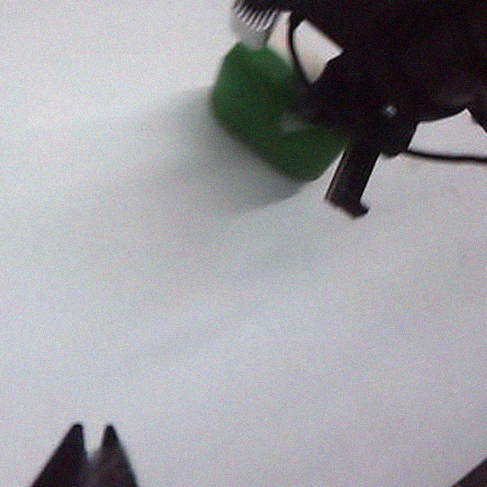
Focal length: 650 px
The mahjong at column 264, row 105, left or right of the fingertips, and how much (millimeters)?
80 mm right
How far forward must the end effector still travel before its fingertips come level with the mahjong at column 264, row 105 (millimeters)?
343 mm
